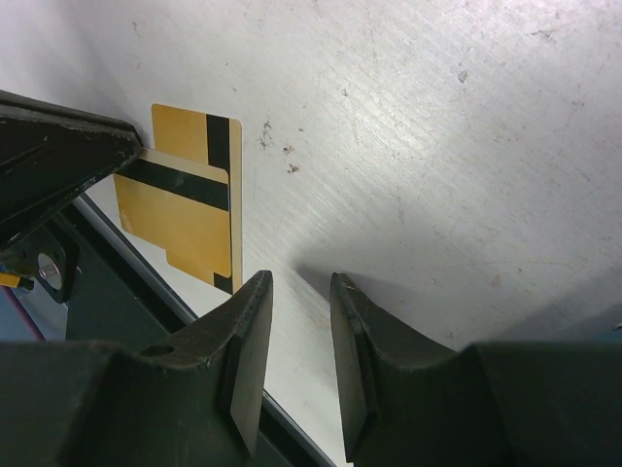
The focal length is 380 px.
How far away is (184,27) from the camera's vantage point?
0.488 ft

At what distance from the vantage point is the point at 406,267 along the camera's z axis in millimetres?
133

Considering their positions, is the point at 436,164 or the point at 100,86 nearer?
the point at 436,164

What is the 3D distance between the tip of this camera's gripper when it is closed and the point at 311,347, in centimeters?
4.1

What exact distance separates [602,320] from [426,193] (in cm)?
6.0

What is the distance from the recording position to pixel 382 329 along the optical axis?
0.089 metres

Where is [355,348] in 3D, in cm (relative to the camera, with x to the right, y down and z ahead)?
(1.0, 2.5, 8.2)

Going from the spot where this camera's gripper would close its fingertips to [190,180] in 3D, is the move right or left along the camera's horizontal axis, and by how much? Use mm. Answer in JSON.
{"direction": "left", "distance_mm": 52}

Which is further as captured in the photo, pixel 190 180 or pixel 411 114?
pixel 190 180

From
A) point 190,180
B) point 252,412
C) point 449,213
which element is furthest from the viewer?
point 190,180

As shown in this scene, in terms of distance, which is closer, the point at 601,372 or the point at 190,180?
the point at 601,372

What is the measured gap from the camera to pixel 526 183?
0.104 m

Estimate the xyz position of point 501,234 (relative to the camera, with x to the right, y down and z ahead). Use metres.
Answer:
(0.057, 0.001, 0.112)

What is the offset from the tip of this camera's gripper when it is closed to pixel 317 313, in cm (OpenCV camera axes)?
(0.6, 1.6, 1.4)

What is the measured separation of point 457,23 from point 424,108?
23 mm

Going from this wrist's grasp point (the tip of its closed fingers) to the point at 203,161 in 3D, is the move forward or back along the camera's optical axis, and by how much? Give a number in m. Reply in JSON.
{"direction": "forward", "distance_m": 0.019}

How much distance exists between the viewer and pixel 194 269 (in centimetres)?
20.0

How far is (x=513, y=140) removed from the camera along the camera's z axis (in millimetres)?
102

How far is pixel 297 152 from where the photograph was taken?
140mm

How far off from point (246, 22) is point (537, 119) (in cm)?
9.9

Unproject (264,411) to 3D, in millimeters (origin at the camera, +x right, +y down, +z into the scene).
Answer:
(-25, 102, 217)

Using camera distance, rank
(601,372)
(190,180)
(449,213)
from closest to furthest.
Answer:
(601,372), (449,213), (190,180)

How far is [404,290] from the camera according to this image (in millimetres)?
136

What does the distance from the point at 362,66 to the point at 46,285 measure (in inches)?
11.78

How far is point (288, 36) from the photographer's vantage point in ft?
0.415

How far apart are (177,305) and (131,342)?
6.8 centimetres

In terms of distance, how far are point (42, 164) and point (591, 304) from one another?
7.92 inches
